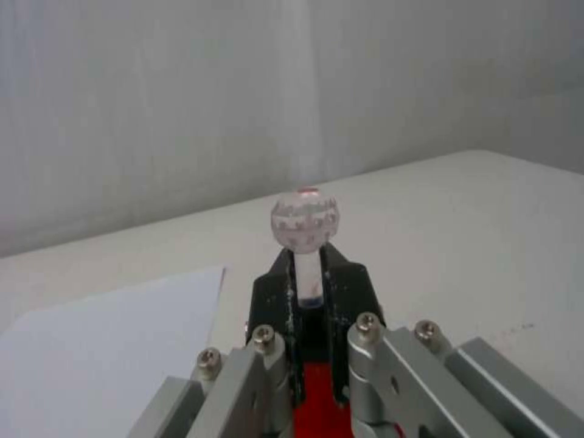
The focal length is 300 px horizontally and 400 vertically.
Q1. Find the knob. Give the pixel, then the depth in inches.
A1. (x=305, y=222), 4.4 inches

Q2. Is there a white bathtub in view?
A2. No.

